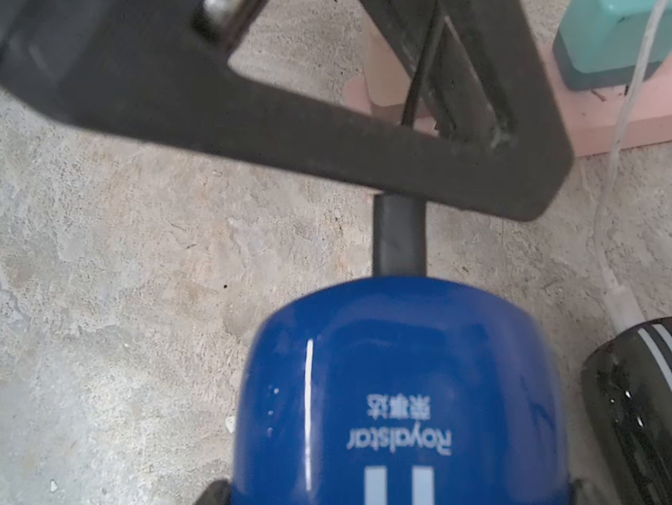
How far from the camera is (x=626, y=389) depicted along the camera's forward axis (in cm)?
17.8

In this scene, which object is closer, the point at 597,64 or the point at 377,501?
the point at 377,501

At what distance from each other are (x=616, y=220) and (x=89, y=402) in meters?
0.228

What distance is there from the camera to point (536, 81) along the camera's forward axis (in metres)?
0.089

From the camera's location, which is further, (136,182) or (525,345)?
(136,182)

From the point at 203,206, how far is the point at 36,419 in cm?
9.7

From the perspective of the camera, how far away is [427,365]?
0.080 m

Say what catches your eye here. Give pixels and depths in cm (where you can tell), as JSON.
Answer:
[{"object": "blue shaver", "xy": [392, 395], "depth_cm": 7.9}, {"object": "black plug", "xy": [400, 243]}]

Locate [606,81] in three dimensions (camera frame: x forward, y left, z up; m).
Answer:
(0.208, -0.115, 0.067)

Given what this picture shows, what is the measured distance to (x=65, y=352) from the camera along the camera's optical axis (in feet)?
0.751

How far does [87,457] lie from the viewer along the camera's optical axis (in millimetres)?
215

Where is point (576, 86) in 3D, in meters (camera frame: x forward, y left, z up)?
(0.212, -0.103, 0.066)

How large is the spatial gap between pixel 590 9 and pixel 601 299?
10.9 cm

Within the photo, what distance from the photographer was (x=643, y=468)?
17.1 cm

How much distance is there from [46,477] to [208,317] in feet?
0.244

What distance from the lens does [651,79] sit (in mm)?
214

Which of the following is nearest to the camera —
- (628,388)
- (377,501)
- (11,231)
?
(377,501)

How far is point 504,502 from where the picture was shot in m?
0.078
